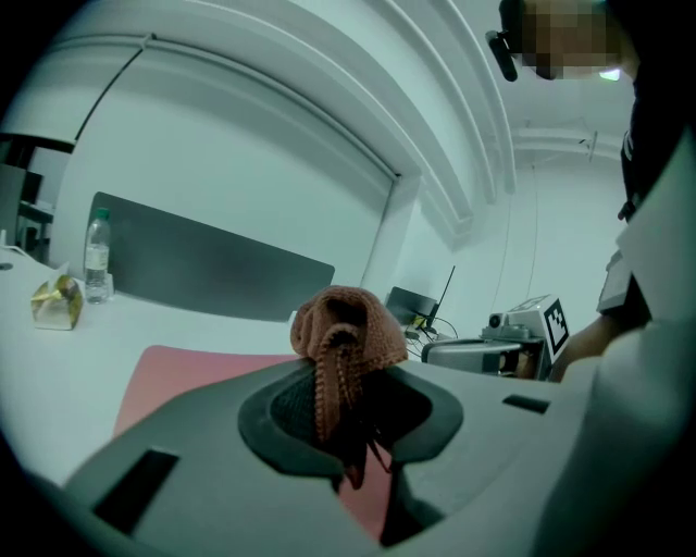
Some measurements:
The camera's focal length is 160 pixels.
**Question:** The spot at (372, 240) is how far from the camera (centimeters)?
**Answer:** about 109.4 centimeters

**Question:** please estimate depth for the spot at (355, 237)
(Unit: centimeters)
**Answer:** about 99.6 centimeters

**Question:** What is the depth value of the spot at (269, 261) (centimeters)?
**Answer:** about 46.4 centimeters

**Question:** How long would a straight line from the spot at (339, 283) to the spot at (258, 176) be (centimeters)?
**Answer:** about 71.2 centimeters

**Question:** What is the depth value of the spot at (339, 283) (centimeters)?
**Answer:** about 100.4 centimeters

**Question:** Measure the straight-line distance from the spot at (208, 223) to the spot at (372, 240). (Unit: centimeters)
**Answer:** about 92.4 centimeters

